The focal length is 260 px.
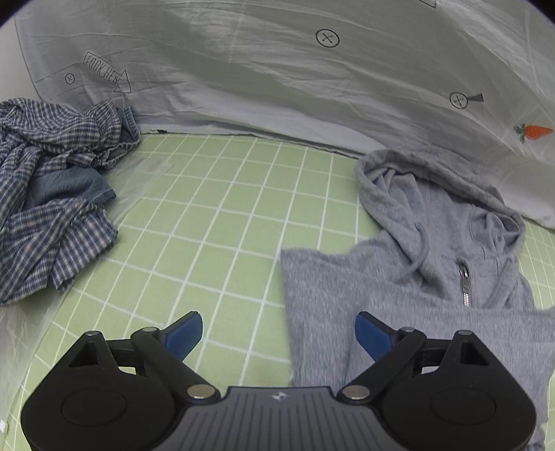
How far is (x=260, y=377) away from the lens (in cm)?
18.2

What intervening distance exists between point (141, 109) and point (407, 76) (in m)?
0.435

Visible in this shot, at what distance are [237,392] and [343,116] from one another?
36.6cm

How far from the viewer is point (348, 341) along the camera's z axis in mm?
181

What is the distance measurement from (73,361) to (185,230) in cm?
21.6

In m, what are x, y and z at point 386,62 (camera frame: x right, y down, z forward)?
(0.135, -0.210, 0.266)

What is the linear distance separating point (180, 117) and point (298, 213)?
0.272 meters

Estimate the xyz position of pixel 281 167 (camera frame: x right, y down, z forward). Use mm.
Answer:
(6, -76, 340)

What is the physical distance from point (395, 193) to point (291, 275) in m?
0.181

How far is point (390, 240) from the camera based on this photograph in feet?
0.802

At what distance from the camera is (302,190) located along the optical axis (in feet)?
1.025

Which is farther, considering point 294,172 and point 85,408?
point 294,172

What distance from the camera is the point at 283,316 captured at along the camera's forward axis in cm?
21.5

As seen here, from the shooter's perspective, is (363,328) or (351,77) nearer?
(363,328)

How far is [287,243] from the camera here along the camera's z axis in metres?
0.263

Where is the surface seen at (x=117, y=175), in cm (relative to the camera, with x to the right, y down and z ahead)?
(-23.5, -8.0, 33.6)

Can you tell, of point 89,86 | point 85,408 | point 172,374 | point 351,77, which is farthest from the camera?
point 89,86

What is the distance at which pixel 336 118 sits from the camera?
35.3cm

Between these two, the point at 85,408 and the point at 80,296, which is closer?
the point at 85,408

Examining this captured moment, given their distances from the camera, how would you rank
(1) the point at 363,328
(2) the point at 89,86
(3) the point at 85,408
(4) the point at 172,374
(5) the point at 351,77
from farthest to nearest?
1. (2) the point at 89,86
2. (5) the point at 351,77
3. (1) the point at 363,328
4. (4) the point at 172,374
5. (3) the point at 85,408

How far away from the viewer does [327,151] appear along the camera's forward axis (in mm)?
367

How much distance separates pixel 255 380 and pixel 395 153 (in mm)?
305

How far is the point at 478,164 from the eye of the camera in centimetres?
32.1
